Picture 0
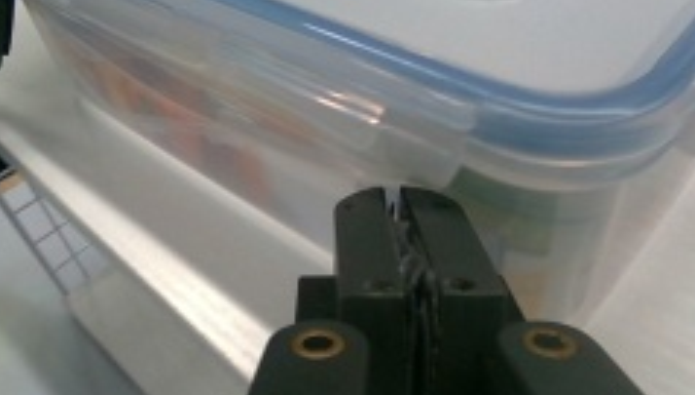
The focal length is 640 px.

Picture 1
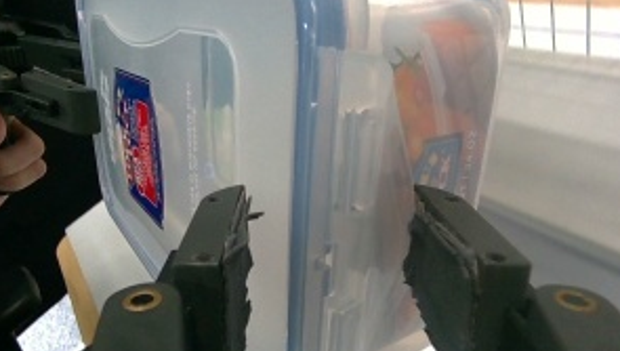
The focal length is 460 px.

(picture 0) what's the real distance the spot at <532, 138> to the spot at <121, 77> Roughly 5.1 in
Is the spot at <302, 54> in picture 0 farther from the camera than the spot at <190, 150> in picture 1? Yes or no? No
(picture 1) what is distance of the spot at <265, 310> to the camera Roughly 4.7 in
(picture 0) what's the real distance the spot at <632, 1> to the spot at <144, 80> Roughly 4.6 in
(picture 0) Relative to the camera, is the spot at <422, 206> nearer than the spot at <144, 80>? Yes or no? Yes
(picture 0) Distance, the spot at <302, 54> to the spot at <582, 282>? Roughly 2.6 in
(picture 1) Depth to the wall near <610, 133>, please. Roughly 11.9 in
